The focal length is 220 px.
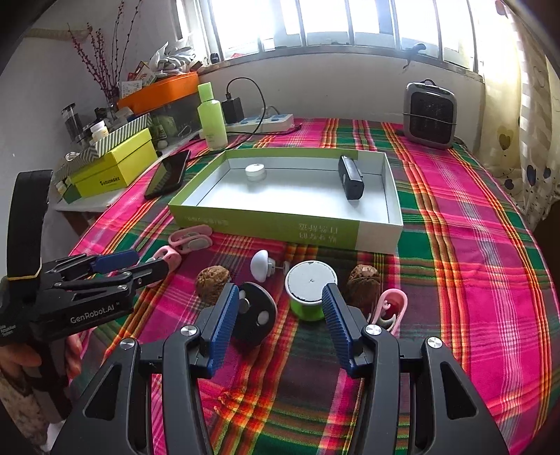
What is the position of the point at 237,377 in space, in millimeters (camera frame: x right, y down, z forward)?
(-27, 97, 122)

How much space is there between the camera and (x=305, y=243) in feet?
0.65

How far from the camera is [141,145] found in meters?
0.43

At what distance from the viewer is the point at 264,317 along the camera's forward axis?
0.13 metres

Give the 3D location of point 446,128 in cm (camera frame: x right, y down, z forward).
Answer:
(33.2, -21.1, 29.0)

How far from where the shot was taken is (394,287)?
0.15m

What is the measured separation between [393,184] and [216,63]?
70.1 centimetres

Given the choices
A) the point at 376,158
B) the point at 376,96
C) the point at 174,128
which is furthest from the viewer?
the point at 174,128

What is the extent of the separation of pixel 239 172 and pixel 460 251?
31.7cm

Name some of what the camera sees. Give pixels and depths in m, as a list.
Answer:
- tray (280, 224): 0.190 m
- cap (255, 171): 0.282 m
- white-topped green spool (309, 290): 0.132 m

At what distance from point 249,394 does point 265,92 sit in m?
0.72

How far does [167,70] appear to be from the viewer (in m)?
0.42

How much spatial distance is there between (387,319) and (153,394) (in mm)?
184

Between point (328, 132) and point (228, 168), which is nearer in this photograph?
point (228, 168)

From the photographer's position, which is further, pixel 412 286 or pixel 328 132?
pixel 328 132

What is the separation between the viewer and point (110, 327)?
6.13 inches

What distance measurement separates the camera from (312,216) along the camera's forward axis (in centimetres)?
17.2

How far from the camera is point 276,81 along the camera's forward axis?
54.2 cm
